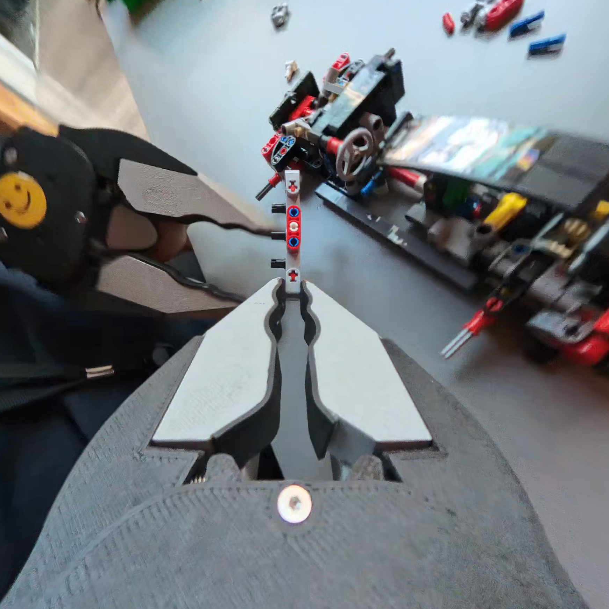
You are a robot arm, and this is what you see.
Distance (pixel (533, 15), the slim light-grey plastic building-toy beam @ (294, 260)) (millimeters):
210
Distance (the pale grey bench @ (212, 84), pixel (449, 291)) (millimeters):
338
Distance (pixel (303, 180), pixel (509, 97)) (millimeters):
130
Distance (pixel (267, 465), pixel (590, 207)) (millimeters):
186
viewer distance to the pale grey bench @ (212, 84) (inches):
12
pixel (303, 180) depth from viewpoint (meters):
0.22
